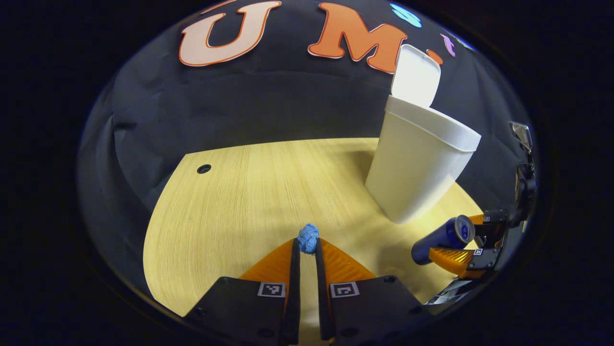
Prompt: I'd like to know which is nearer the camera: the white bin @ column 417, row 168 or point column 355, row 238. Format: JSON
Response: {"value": "white bin @ column 417, row 168"}

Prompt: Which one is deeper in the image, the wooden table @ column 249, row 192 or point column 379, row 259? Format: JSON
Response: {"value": "wooden table @ column 249, row 192"}

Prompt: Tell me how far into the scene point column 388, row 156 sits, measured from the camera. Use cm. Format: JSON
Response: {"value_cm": 33.4}

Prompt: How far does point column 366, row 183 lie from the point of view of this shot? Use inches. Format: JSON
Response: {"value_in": 18.1}

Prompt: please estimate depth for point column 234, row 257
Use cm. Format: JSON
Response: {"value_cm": 27.2}

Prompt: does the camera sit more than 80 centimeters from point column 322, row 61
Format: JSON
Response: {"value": false}

